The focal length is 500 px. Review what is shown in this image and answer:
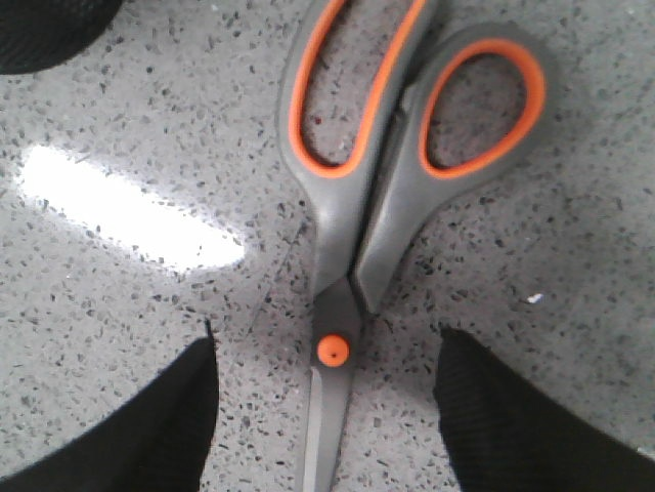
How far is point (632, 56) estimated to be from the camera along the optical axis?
156 mm

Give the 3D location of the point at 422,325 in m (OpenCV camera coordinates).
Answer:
(0.030, 0.030, 0.166)

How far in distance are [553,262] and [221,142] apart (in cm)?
11.3

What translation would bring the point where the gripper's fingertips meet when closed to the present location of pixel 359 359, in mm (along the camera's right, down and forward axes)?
(9, 9, 50)

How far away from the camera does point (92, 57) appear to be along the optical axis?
0.509 ft

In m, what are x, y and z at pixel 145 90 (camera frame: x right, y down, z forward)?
(-0.057, -0.045, 0.156)

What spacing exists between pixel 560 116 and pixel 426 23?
0.173ft

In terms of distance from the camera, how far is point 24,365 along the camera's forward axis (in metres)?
0.17

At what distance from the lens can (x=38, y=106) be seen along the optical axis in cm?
15.7

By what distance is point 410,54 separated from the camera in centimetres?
14.2

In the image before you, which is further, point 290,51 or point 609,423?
point 609,423

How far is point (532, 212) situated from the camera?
161 millimetres

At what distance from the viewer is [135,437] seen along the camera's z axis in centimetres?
7.5

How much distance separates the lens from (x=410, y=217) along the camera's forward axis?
0.15 m

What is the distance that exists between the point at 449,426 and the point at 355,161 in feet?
0.25

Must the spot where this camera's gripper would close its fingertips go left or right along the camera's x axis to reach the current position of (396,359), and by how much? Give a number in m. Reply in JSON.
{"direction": "right", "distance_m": 0.021}

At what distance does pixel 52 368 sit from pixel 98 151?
0.241 feet

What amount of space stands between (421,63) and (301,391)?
0.11 m

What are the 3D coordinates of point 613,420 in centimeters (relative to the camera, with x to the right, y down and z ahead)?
(9.5, 6.2, 17.0)

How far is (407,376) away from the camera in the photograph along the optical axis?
0.551 ft

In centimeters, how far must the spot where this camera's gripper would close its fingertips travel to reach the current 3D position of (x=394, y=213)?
5.4

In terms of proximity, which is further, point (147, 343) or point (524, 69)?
point (147, 343)

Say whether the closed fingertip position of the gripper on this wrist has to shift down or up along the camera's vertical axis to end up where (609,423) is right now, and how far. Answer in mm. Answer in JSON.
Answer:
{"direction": "down", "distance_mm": 31}

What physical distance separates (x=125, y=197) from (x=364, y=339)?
9.0 centimetres
